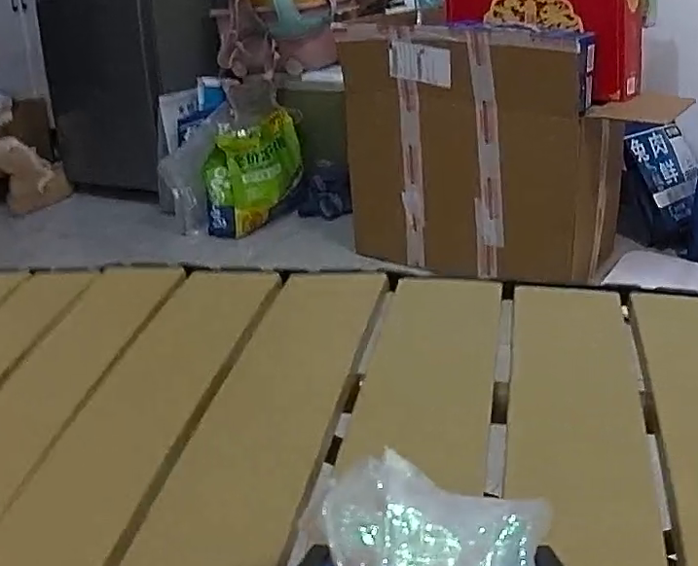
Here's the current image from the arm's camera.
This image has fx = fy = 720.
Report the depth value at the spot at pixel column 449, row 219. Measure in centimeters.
146.0
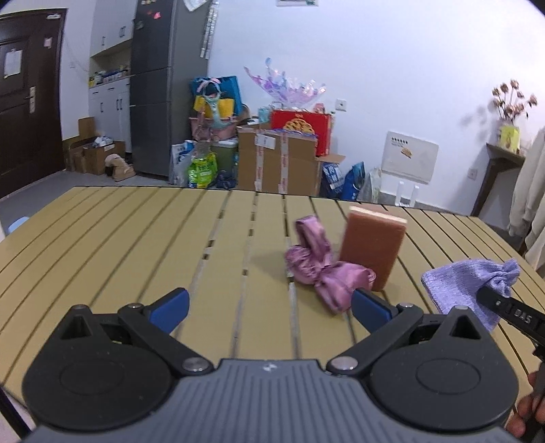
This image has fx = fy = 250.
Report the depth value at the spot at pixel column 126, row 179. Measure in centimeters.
211.2
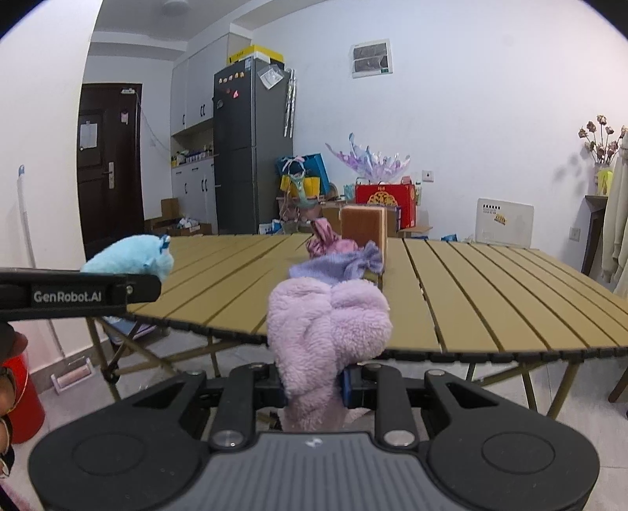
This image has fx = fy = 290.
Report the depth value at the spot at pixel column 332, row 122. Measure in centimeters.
225.8
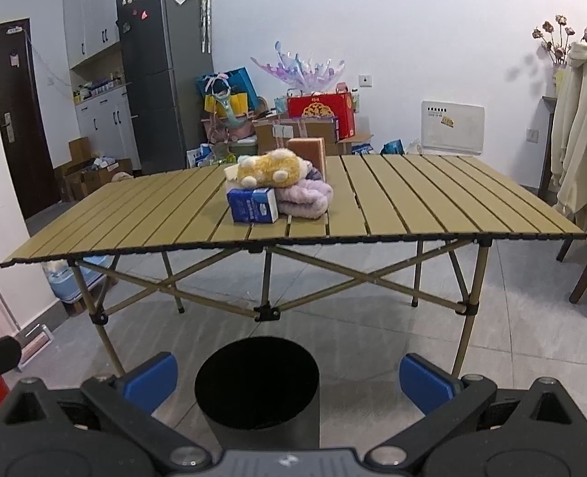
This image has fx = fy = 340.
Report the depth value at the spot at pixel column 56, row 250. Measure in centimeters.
52.4
